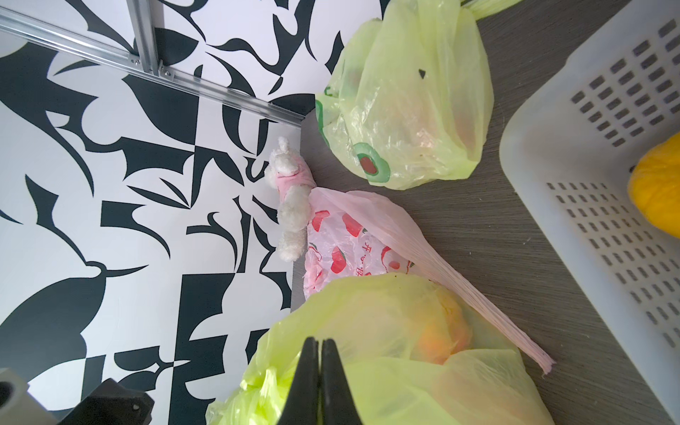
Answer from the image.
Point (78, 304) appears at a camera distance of 52 cm.
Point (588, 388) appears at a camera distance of 20 cm.
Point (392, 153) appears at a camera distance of 18 cm.
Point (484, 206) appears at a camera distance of 28 cm.
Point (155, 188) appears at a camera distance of 60 cm.
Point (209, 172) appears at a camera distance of 66 cm.
